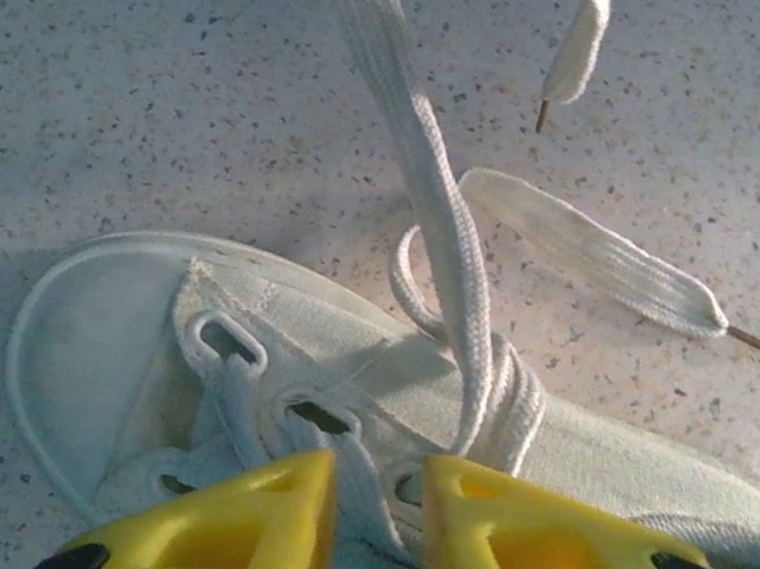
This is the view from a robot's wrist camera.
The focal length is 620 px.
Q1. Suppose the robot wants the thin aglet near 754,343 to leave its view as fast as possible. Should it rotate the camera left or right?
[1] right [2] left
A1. [2]

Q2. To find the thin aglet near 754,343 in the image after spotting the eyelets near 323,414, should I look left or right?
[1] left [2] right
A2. [2]

